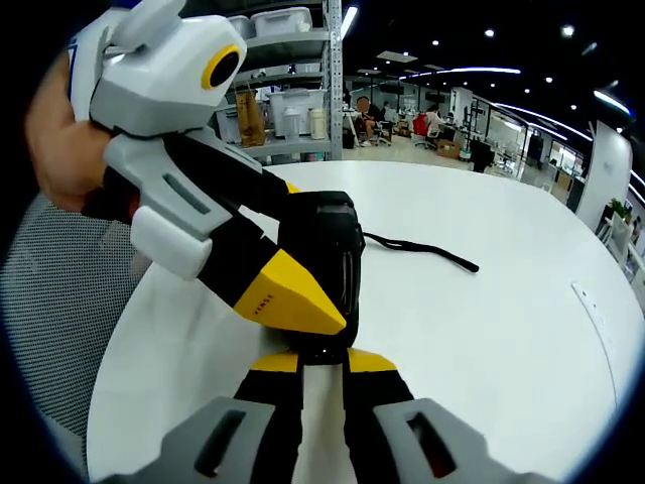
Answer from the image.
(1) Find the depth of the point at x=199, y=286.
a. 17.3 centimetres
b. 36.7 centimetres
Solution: a
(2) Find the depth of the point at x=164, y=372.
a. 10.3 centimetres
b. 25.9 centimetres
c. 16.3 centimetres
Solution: a
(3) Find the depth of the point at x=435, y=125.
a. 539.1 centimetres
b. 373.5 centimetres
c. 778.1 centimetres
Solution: b
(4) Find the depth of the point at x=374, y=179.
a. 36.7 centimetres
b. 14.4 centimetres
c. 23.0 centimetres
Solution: a
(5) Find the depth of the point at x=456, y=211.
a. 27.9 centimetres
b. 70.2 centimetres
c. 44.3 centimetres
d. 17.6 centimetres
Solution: a
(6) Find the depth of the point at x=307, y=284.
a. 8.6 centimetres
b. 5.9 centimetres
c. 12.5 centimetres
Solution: a
